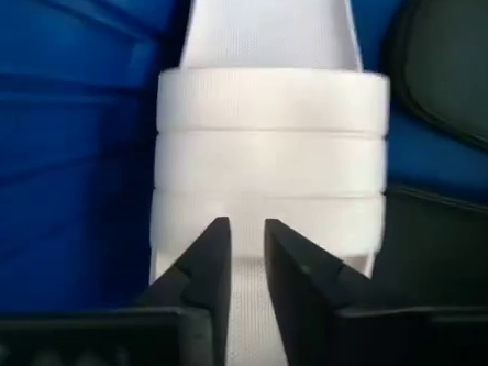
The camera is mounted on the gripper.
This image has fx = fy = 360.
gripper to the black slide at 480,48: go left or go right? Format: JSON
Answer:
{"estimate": "right"}
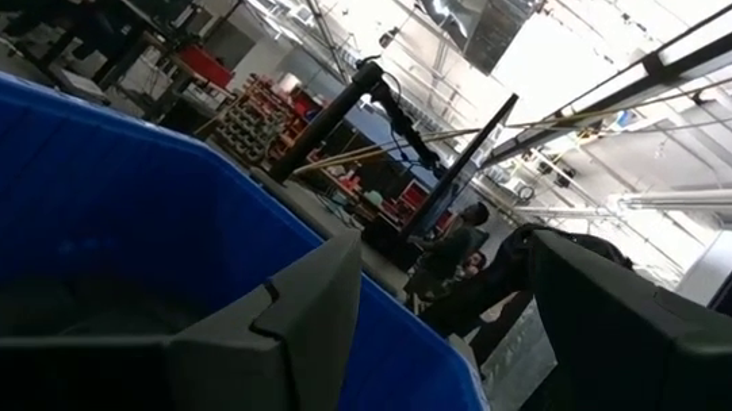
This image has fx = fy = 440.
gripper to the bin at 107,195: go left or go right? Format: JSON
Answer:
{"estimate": "left"}
